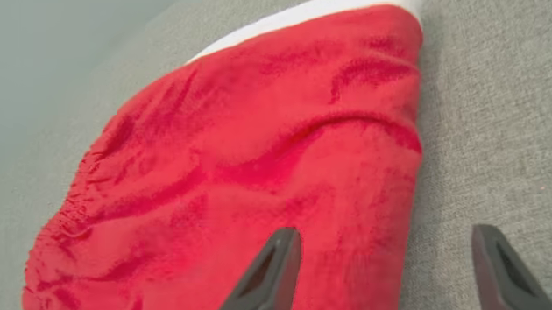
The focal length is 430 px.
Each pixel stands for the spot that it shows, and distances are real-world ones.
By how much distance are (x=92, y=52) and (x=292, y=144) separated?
750 mm

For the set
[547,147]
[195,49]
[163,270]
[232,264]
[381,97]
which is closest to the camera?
[547,147]

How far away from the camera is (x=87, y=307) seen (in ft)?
0.685

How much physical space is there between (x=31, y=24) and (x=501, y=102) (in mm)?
810

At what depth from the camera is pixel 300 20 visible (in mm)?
174

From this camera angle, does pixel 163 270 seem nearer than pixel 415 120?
No

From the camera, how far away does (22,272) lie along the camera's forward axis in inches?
14.55

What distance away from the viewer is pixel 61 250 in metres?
0.222

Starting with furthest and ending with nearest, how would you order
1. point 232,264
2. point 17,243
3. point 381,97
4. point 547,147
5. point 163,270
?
point 17,243, point 163,270, point 232,264, point 381,97, point 547,147

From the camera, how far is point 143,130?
21.3 centimetres

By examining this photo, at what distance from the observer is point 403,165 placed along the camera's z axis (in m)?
0.134

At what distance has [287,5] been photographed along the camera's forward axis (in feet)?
0.821

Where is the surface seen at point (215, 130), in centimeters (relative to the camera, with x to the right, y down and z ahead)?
(-2.3, -0.9, 19.0)

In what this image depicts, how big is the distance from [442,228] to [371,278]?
32mm

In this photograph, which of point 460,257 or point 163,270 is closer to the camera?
point 460,257

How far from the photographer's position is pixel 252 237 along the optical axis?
0.160 metres

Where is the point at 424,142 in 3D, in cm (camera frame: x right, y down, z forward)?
(5.4, -0.5, 15.2)

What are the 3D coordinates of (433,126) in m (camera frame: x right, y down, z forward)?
(0.057, -0.011, 0.152)

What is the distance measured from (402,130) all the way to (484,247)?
59 millimetres

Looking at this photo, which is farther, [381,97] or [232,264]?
[232,264]

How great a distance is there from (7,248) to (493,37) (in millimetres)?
429

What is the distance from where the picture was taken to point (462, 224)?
13.0 cm

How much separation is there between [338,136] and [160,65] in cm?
22.7
